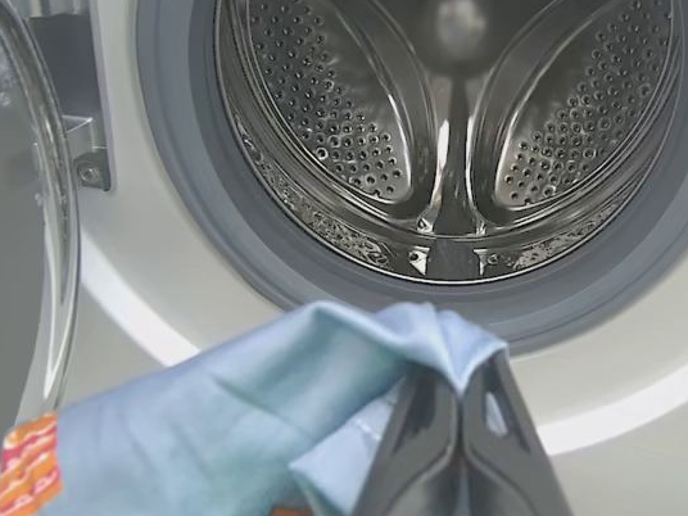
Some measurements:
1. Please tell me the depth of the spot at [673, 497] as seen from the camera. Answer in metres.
0.422 metres
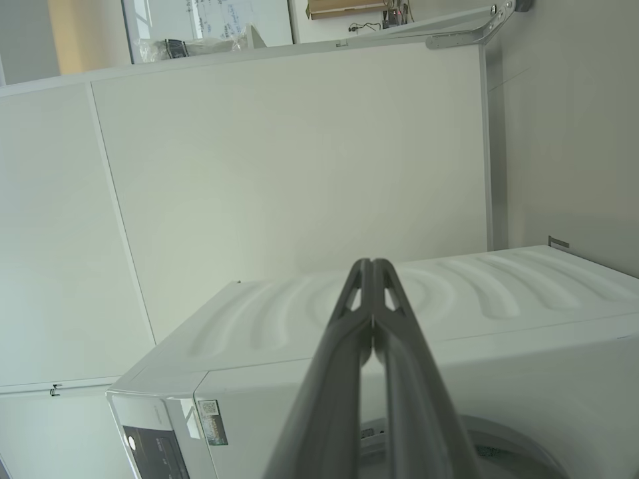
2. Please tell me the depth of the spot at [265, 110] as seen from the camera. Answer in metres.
0.927 metres
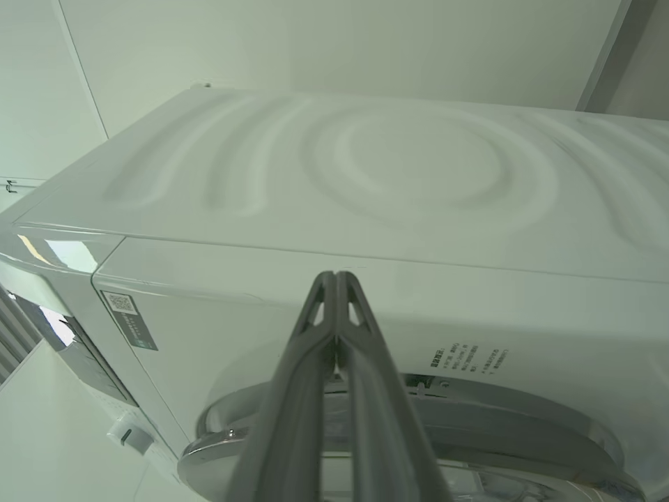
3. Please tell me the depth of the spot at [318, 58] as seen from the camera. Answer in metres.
0.671 metres
